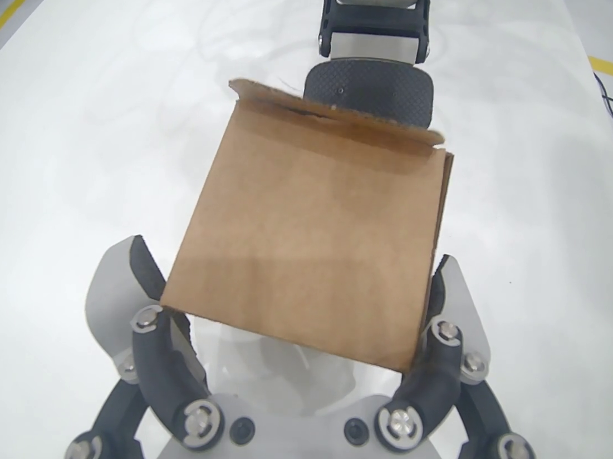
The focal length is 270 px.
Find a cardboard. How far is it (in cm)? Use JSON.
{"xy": [312, 232], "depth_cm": 9.2}
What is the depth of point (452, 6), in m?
0.27
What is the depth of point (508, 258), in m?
0.18
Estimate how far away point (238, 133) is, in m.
0.10
